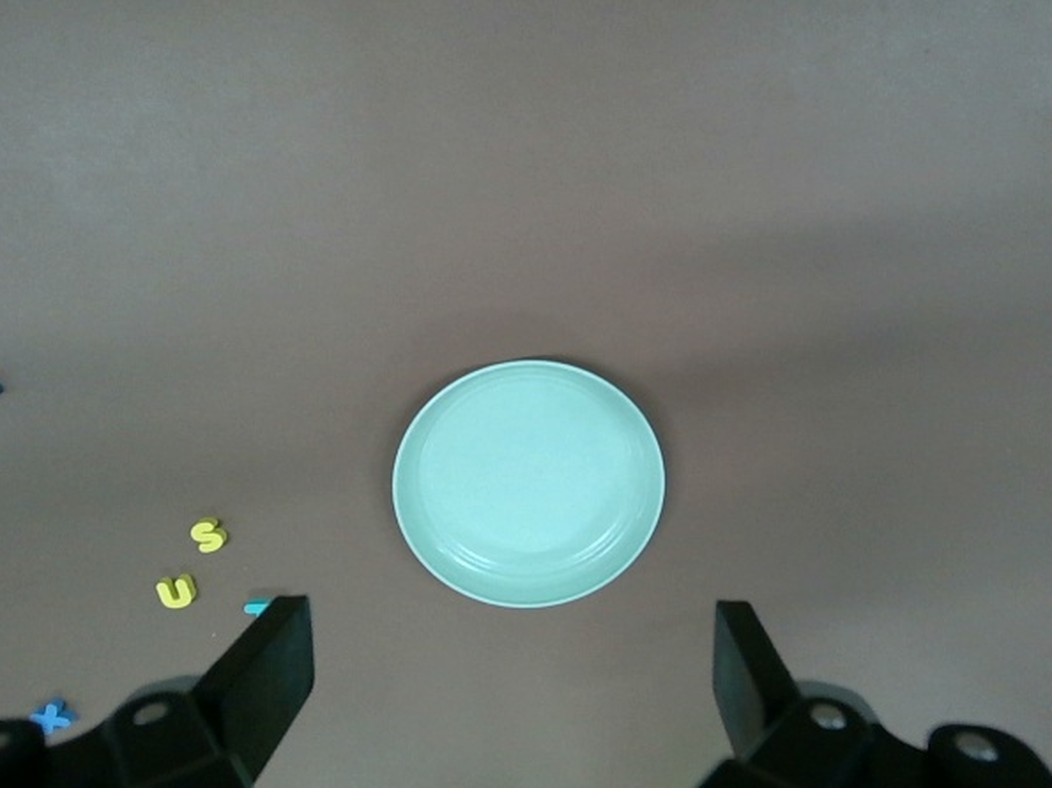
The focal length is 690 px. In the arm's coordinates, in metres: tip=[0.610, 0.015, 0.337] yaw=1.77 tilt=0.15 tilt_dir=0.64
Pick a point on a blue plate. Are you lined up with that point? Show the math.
Blue plate: pixel (527, 486)
Where the gripper would land: (514, 333)
Offset right in the picture ≈ 0.006 m
Offset up in the picture ≈ -0.120 m
Picture right, in the arm's axes = (cos(yaw), sin(yaw)) = (cos(1.77), sin(1.77)) = (-0.198, 0.980)
Picture up, in the arm's axes = (-sin(yaw), cos(yaw)) = (-0.980, -0.198)
Move = offset right × picture right + offset up × picture up = 0.006 × (-0.198, 0.980) + (-0.120) × (-0.980, -0.198) = (0.116, 0.030) m
Goal = tip + move = (0.610, 0.015) + (0.116, 0.030) = (0.726, 0.045) m
Length of the move = √(0.116² + 0.030²) = 0.120 m
Lined up (within 0.02 m)? 0.120 ≥ 0.02, so no
